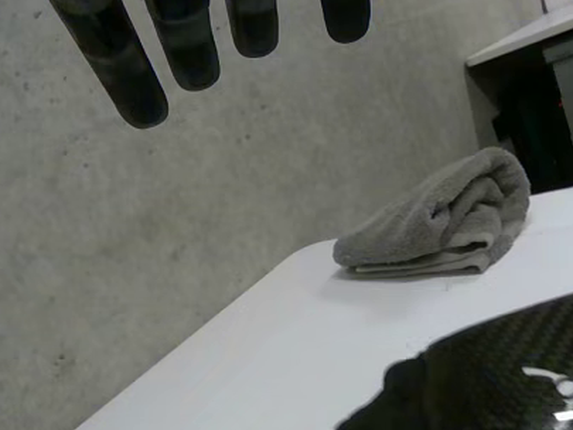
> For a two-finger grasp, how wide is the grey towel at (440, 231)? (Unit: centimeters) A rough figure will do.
10cm
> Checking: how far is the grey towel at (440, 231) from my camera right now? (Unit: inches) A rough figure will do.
23in
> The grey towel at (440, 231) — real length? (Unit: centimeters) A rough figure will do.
20cm
